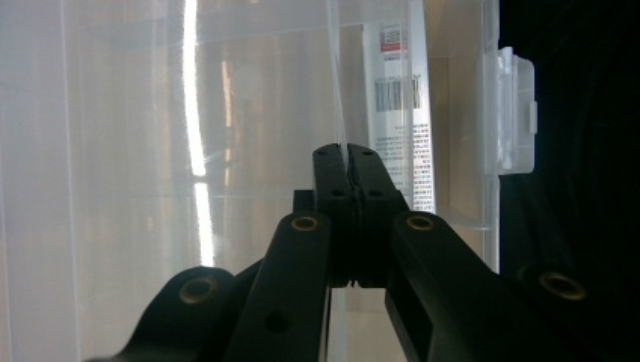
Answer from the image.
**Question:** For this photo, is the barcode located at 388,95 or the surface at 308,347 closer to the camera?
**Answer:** surface at 308,347

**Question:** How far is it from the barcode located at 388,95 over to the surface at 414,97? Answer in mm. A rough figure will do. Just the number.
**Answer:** 14

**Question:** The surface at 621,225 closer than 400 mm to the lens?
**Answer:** Yes

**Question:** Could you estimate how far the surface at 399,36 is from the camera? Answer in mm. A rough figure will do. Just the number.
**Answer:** 182

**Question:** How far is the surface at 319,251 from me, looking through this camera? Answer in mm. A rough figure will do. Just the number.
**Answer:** 68

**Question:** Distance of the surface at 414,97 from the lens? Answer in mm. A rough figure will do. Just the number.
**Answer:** 182

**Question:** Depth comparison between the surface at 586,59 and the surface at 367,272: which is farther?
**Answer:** surface at 586,59

